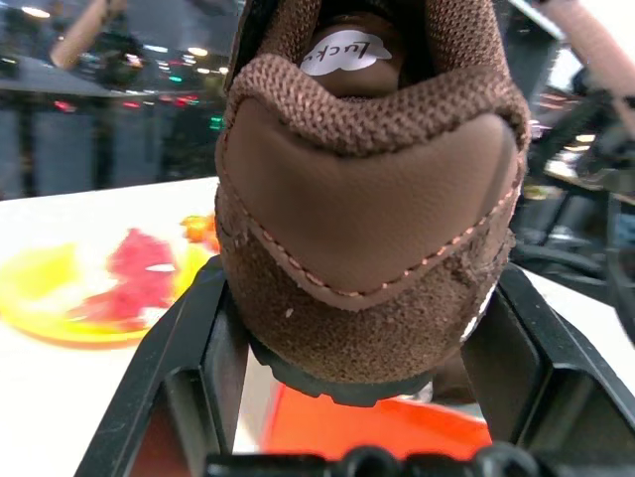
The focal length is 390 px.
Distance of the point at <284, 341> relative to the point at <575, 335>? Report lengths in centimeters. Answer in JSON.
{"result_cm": 5}

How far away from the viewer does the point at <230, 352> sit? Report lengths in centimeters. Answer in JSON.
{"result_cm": 7}

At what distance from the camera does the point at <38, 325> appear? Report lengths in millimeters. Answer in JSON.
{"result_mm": 292}

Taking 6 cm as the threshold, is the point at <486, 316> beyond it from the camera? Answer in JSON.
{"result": true}

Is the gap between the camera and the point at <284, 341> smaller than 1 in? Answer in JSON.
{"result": false}

